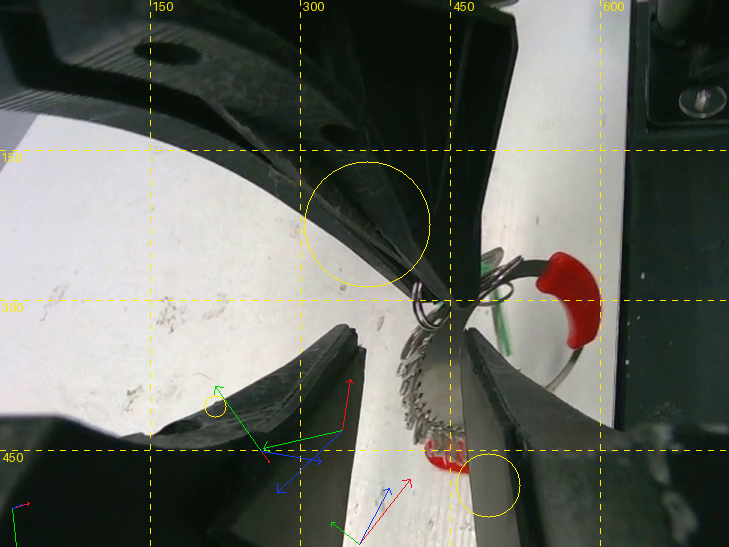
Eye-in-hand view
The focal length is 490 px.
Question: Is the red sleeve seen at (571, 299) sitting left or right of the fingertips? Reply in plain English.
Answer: The side of the gripper that the red sleeve seen at (571, 299) is on is the right.

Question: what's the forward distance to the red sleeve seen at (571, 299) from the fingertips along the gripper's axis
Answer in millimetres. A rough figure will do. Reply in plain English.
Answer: The forward offset of the red sleeve seen at (571, 299) from the gripper's fingertips along the gripper's axis is 29 millimeters.

